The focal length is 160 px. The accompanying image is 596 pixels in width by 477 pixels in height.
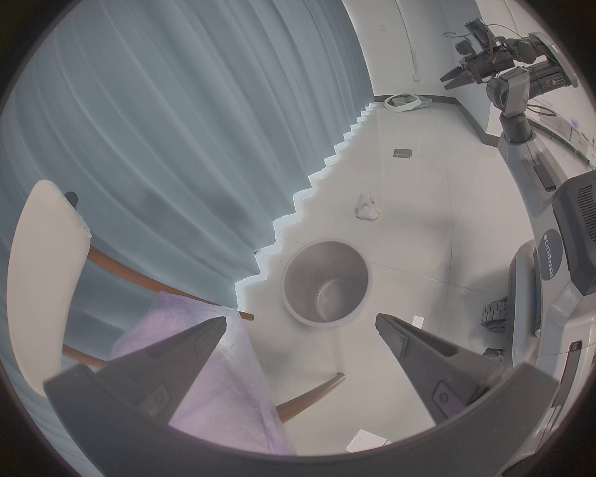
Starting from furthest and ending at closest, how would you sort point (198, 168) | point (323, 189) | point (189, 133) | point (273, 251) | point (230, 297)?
1. point (323, 189)
2. point (273, 251)
3. point (230, 297)
4. point (198, 168)
5. point (189, 133)

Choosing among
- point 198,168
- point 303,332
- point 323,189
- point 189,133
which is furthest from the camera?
point 323,189

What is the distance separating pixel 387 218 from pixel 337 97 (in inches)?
42.47

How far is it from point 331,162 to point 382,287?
92.1 centimetres

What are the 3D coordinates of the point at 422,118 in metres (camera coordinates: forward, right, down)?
(1.034, 1.177, -1.132)

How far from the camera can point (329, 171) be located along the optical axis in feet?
3.387

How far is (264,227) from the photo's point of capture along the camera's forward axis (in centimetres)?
71.7

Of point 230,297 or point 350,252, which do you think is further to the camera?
point 230,297

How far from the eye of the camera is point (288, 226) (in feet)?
2.898

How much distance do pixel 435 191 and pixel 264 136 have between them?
2.901ft

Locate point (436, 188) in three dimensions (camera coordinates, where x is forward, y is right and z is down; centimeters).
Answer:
(63.0, 69.9, -25.7)

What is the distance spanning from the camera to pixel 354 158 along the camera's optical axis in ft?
3.330

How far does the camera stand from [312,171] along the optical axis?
39.48 inches

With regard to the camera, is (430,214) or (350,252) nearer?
(350,252)

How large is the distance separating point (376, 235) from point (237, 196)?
0.581m

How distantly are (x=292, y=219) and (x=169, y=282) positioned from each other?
66.5 cm

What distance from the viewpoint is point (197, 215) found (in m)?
0.486

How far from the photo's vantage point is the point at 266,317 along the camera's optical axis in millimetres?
628

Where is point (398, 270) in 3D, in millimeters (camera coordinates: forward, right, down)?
(528, 373, 116)

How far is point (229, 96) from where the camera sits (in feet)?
1.368

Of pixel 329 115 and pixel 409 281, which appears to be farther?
pixel 329 115

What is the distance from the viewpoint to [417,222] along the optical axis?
23.20 inches

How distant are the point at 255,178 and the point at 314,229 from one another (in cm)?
37.2
